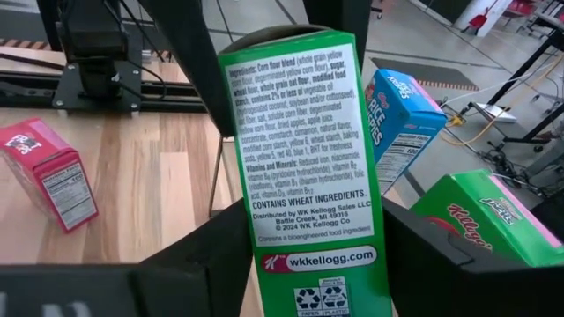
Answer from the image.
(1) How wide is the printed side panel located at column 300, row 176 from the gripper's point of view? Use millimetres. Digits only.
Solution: 36
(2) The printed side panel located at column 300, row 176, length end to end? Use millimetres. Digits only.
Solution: 56
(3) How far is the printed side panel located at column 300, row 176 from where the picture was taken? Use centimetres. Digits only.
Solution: 8
